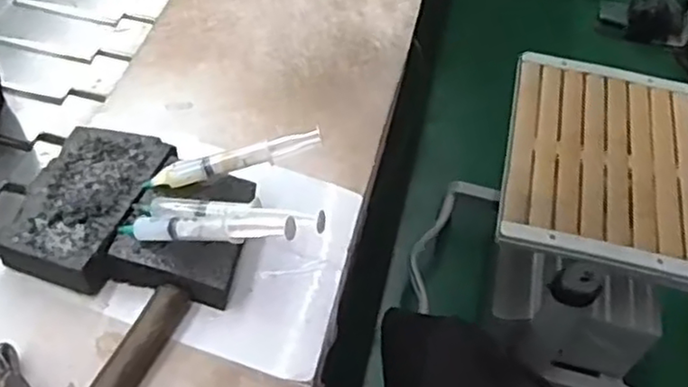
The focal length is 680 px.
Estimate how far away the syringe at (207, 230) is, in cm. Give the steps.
Edge pixels: (119, 229), (296, 229)
Physical size ~ 12.1 cm
Apparent size = 296 - 119 = 177 px
Distance = focal length * physical size / apparent size = 680 * 12.1 / 177 = 46.5 cm
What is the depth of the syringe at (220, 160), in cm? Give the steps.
Edge pixels: (142, 183), (321, 138)
Physical size ~ 13.9 cm
Apparent size = sqrt((321 - 142)**2 + (183 - 138)**2) = 185 px
Distance = focal length * physical size / apparent size = 680 * 13.9 / 185 = 51.1 cm
